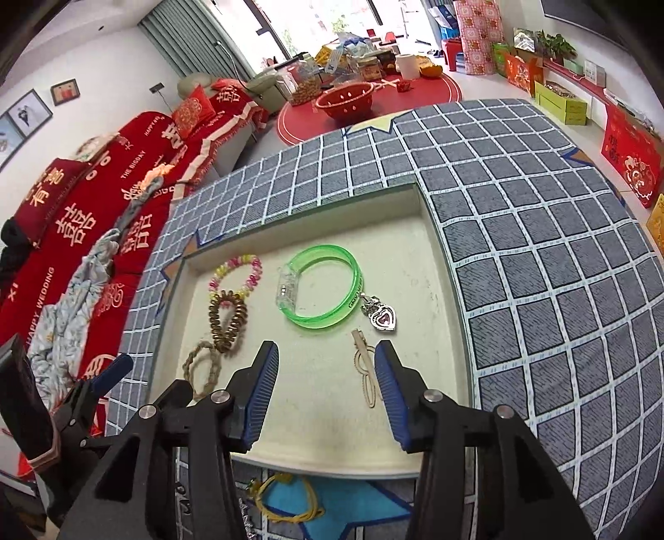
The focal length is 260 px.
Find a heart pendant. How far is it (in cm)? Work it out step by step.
Location: (384, 319)
Edge pixels: (382, 303), (382, 331)
Size in the image = 331 − 303 = 28 px
True size ≈ 2.0 cm
Depth = focal length × true size / size in the image = 260 × 2.0 / 28 = 18.6 cm
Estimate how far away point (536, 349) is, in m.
0.125
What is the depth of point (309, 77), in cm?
90.3
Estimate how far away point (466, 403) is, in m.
0.116
